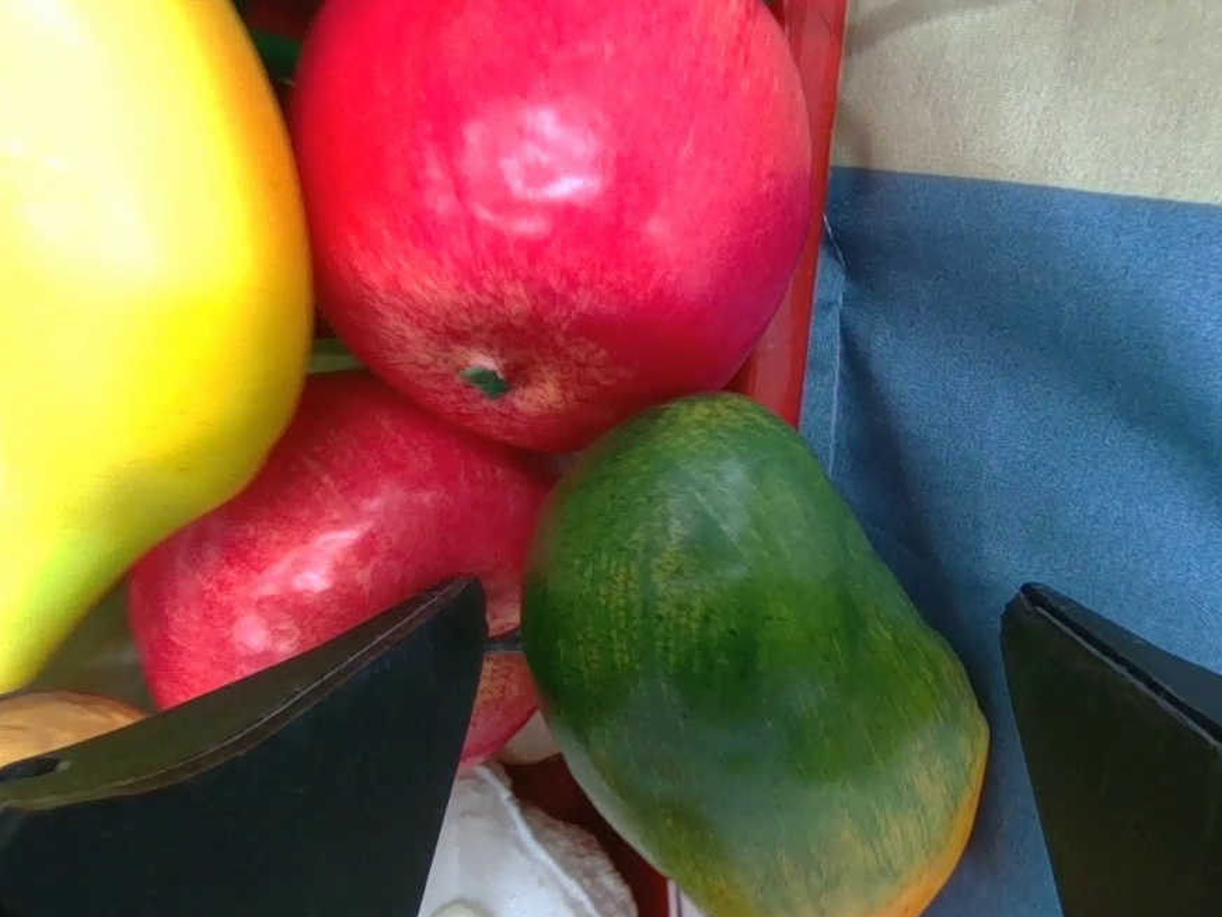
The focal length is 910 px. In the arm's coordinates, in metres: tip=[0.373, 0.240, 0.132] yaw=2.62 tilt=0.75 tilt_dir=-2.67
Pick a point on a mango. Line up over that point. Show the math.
Mango: at (761, 738)
Spot straight below the gripper: (735, 605)
Gap right in the picture ≈ -0.010 m, ignoring height (the point only appears right of the landing spot because of the viewpoint)
Gap up in the picture ≈ -0.006 m
Picture right, in the arm's axes = (cos(yaw), sin(yaw)) = (cos(2.62), sin(2.62)) = (-0.867, 0.498)
Picture up, in the arm's axes = (-sin(yaw), cos(yaw)) = (-0.498, -0.867)
Move = gap right × picture right + gap up × picture up = -0.010 × (-0.867, 0.498) + (-0.006) × (-0.498, -0.867) = (0.012, 0.000) m
New position = tip + move = (0.373, 0.240) + (0.012, 0.000) = (0.385, 0.240) m
Length of the move = √(0.012² + 0.000²) = 0.012 m
Lined up to begin with (within 0.02 m)? 0.012 < 0.02, so yes
